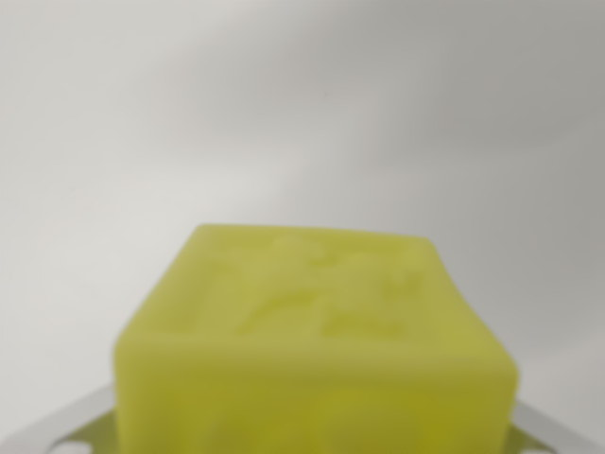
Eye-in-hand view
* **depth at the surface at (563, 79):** 218mm.
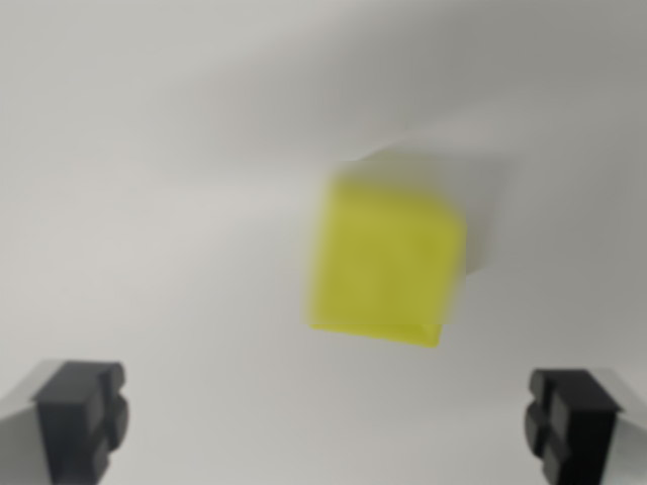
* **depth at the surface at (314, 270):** 255mm.
